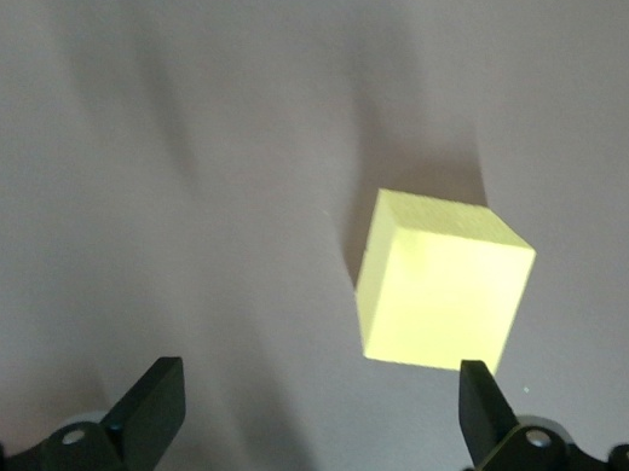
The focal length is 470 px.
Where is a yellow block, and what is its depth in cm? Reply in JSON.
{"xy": [445, 269], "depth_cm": 19.5}
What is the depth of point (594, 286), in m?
0.269
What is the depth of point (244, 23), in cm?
21.8
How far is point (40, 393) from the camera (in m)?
0.273
